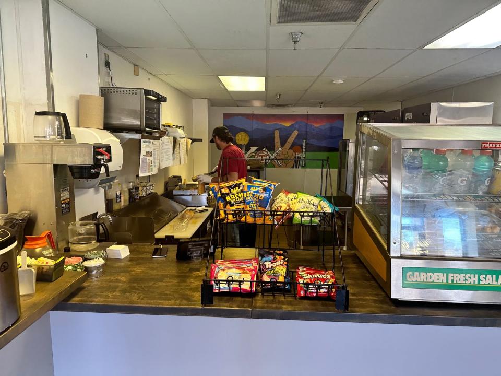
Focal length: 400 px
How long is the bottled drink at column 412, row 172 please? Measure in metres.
~0.18 m

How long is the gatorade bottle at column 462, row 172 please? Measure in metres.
~0.19 m

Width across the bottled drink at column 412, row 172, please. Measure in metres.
~0.07 m

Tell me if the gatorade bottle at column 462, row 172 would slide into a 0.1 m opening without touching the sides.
yep

